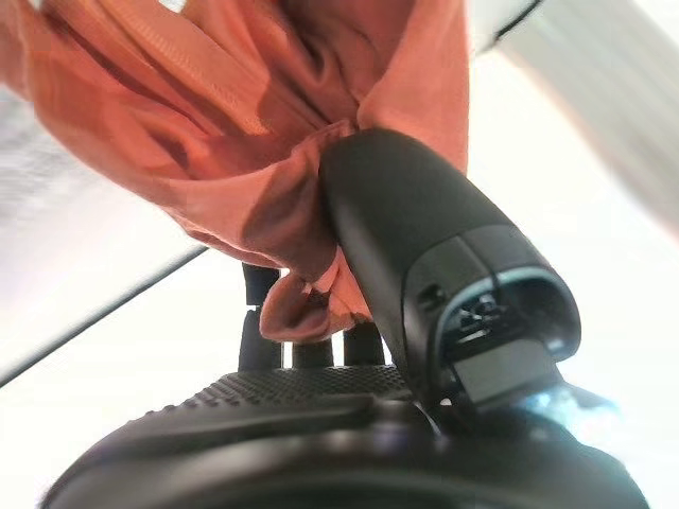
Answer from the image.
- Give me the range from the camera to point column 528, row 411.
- 2 in
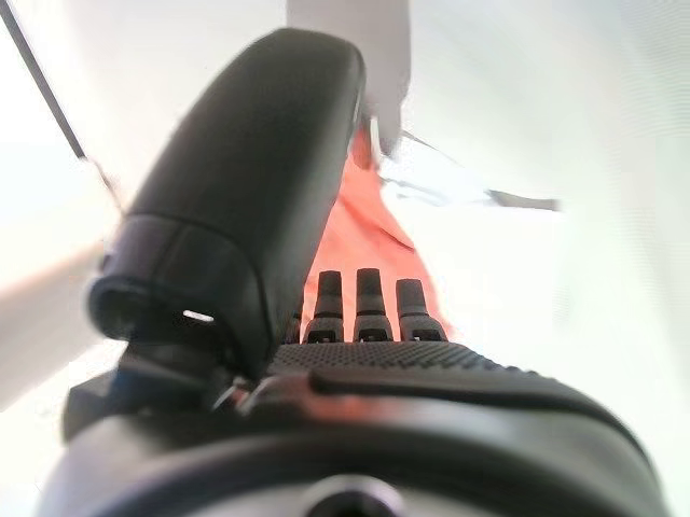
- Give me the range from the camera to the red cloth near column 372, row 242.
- 12 in
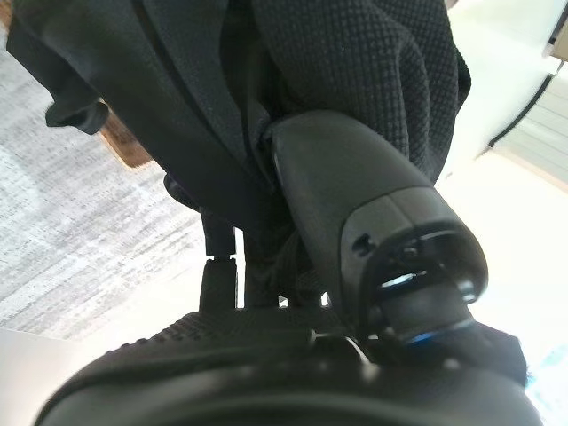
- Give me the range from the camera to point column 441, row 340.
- 2 in
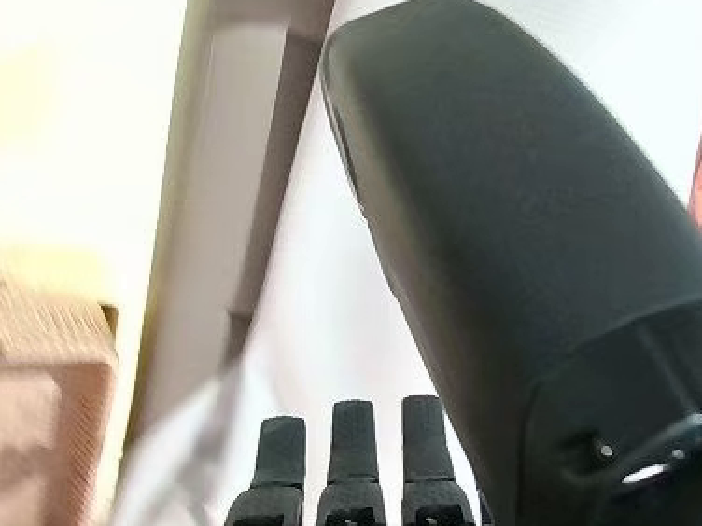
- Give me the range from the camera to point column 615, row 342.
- 2 in
